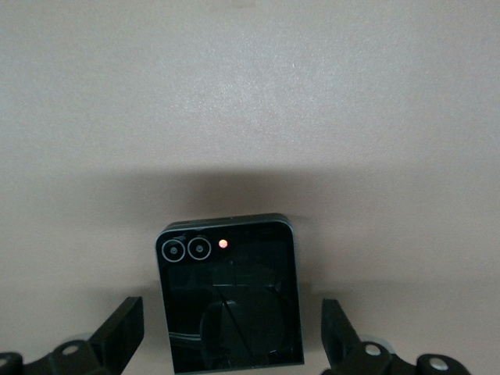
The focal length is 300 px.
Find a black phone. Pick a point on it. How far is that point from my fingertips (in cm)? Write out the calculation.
Where the fingertips would meet: at (233, 305), depth ≈ 16.4 cm
Black phone: at (228, 269), depth ≈ 14.7 cm
Forward = object depth - fingertip depth = 14.7 - 16.4 = -1.7 cm
Right of the fingertips ≈ -0.1 cm
Down from the fingertips ≈ -2.4 cm
Distance = sqrt(forward^2 + right^2 + down^2) = sqrt((-1.7)^2 + (-0.1)^2 + (-2.4)^2) = 2.9 cm
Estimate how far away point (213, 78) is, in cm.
14.8
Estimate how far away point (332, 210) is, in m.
0.16
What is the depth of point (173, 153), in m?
0.15
